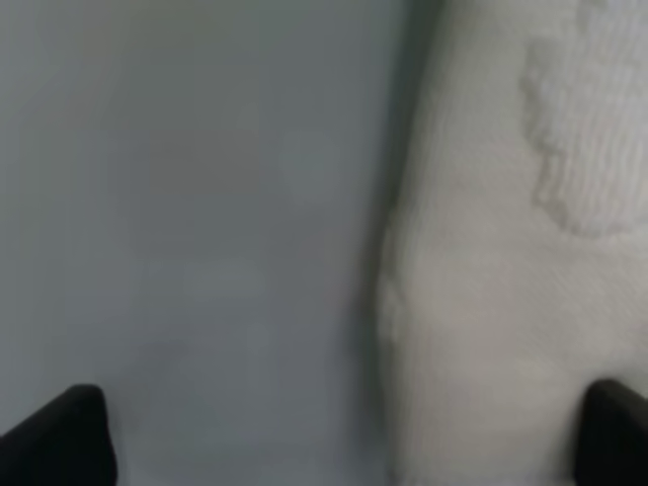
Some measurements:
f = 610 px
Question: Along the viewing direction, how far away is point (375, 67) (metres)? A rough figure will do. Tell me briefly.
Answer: 0.10 m from the camera.

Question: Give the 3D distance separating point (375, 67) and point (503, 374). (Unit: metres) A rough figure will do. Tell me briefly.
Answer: Estimated: 0.06 m.

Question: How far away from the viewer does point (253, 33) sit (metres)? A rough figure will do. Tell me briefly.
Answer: That's 0.10 m.

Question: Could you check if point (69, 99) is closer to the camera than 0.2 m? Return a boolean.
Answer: true

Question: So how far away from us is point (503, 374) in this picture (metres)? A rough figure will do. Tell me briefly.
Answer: It's roughly 0.11 m from the lens.

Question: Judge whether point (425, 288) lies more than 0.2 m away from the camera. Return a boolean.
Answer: false

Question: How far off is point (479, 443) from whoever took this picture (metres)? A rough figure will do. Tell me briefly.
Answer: It's about 0.11 m away.

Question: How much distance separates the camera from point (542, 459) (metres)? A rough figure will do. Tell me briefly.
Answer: 0.11 m from the camera.

